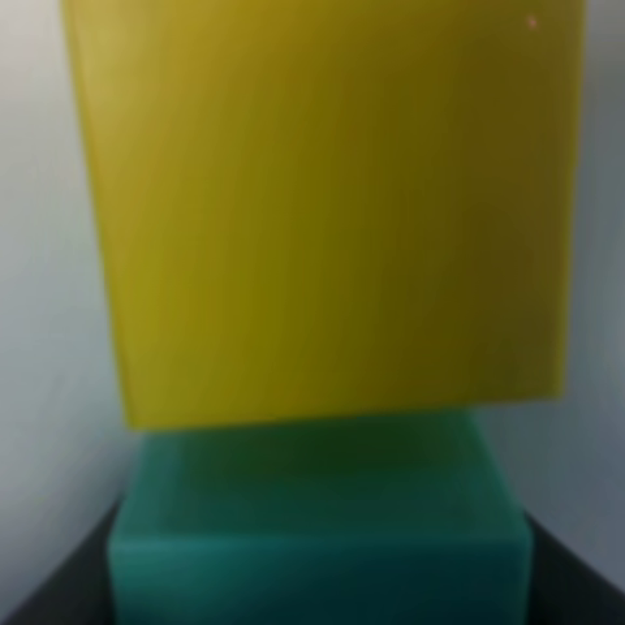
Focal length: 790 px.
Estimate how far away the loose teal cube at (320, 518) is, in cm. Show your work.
Real size ≈ 4.4 cm
Opposite edges: (116, 518), (524, 518)
Size in the image = 524 - 116 = 408 px
Depth = focal length × real size / size in the image = 790 × 4.4 / 408 = 8.5 cm
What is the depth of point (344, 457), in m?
0.095
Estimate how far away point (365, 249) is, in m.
0.080
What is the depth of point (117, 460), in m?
0.119
